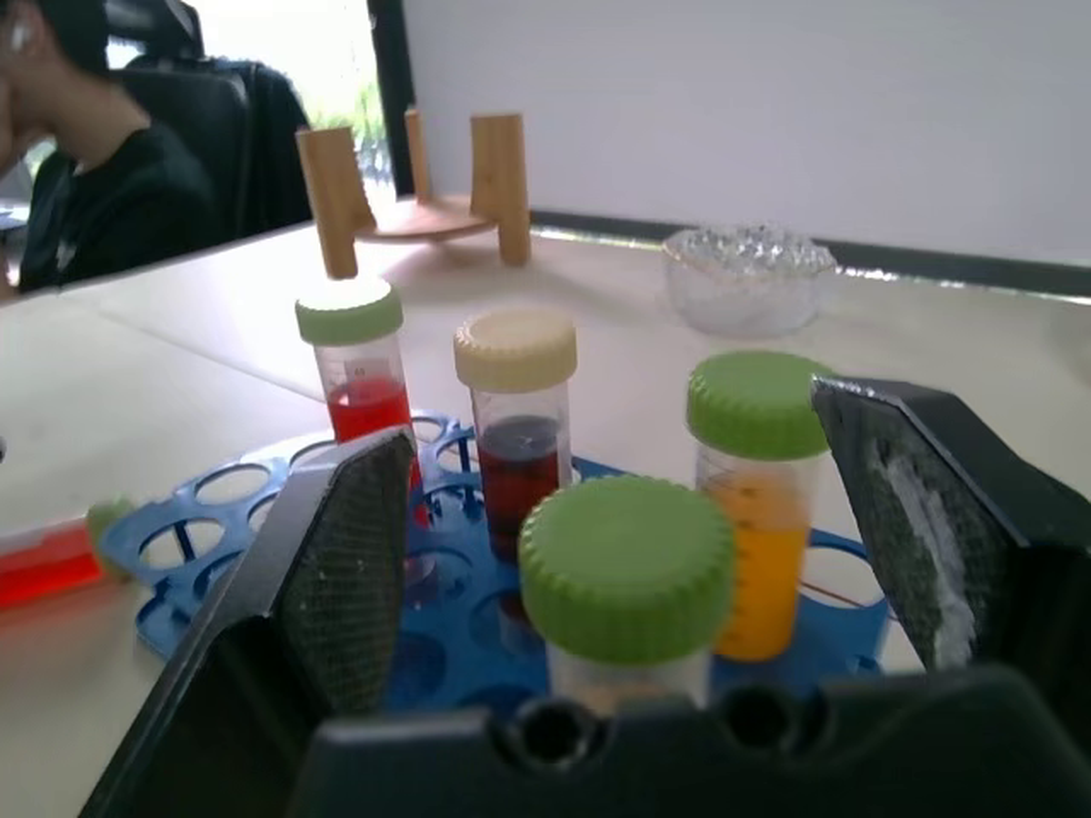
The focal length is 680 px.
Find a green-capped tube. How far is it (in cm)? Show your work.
Location: (626, 581)
Edge pixels: (524, 602), (729, 583)
Size in pixels = √((729 − 524)² + (602 − 583)²) = 206 px
True size ≈ 3.3 cm
Distance from the camera = focal length × true size / size in pixels = 680 × 3.3 / 206 = 10.9 cm
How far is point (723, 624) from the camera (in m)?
0.11
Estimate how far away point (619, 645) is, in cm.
10.4
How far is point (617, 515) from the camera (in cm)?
11.6
